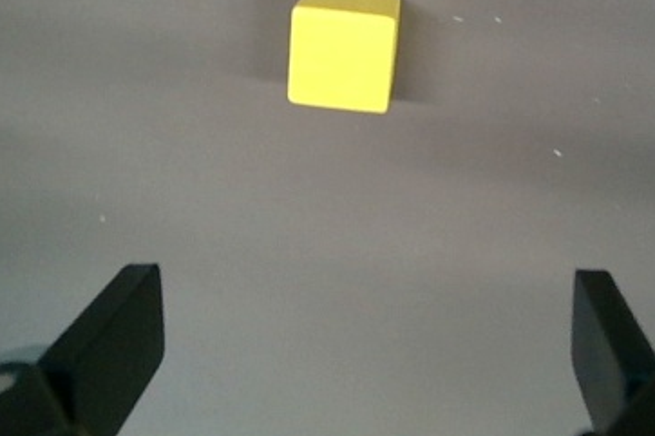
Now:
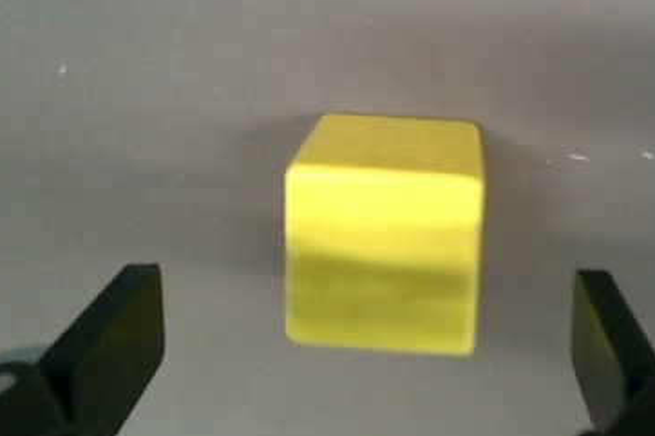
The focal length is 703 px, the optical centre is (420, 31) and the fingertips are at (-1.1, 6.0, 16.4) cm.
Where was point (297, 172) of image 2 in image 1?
[298, 10]
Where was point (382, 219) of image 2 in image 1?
[342, 36]
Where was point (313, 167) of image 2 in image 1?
[307, 8]
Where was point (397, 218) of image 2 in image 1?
[350, 36]
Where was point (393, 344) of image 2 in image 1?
[345, 105]
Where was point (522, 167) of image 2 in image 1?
[424, 21]
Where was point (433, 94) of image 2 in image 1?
out of view
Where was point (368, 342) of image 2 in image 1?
[332, 104]
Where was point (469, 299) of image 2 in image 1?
[386, 81]
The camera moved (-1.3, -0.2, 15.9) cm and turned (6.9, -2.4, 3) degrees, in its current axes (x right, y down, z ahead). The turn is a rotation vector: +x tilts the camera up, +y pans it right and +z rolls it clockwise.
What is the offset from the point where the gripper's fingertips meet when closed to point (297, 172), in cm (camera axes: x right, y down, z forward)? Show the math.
Same point in image 1: (298, 10)
Lens distortion: small
Without the rotation = (298, 10) rotated by (-6.9, 2.4, -3) degrees = (329, 100)
Disparity in y = 100 − 172 = -72 px
Pixels from centre = 100 − 31 = 69 px
Depth = (focal length × move down − pixels from centre × move ahead) / disparity = (703 × (-0.2) − 69 × 15.9) / (-72) = (-140.6 − 1097.1) / (-72) = -1237.7 / (-72) = 17.2 cm
Right of the camera = (x − centre x) × depth / focal length = (297 − 420) × 17.2 / 703 = -3.0 cm
Down from the camera = (y − centre y) × depth / focal length = (172 − 31) × 17.2 / 703 = 3.4 cm
From the fingertips = (right, down, depth) − fingertips = (-3.0, 3.4, 17.2) − (-1.1, 6.0, 16.4) = (-1.9, -2.6, 0.8) cm
Between the fingers? no
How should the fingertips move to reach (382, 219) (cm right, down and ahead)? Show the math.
Same point in image 1: (342, 36)
Lens distortion: small
Without the rotation = (342, 36) rotated by (-6.9, 2.4, -3) degrees = (374, 124)
Disparity in y = 124 − 219 = -95 px
Pixels from centre = 124 − 31 = 93 px
Depth = (focal length × move down − pixels from centre × move ahead) / disparity = (703 × (-0.2) − 93 × 15.9) / (-95) = (-140.6 − 1478.7) / (-95) = -1619.3 / (-95) = 17.0 cm
Right of the camera = (x − centre x) × depth / focal length = (382 − 420) × 17.0 / 703 = -0.9 cm
Down from the camera = (y − centre y) × depth / focal length = (219 − 31) × 17.0 / 703 = 4.5 cm
From the fingertips = (right, down, depth) − fingertips = (-0.9, 4.5, 17.0) − (-1.1, 6.0, 16.4) = (0.2, -1.5, 0.6) cm
Between the fingers? maybe
